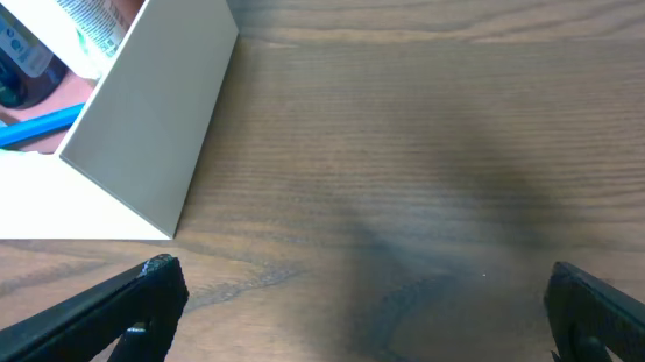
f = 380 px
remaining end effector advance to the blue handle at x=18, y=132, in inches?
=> 6.6 inches
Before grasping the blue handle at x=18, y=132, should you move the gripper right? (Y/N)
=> N
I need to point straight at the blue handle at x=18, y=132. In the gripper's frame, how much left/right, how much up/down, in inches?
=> left: 9.4 inches, then down: 1.0 inches
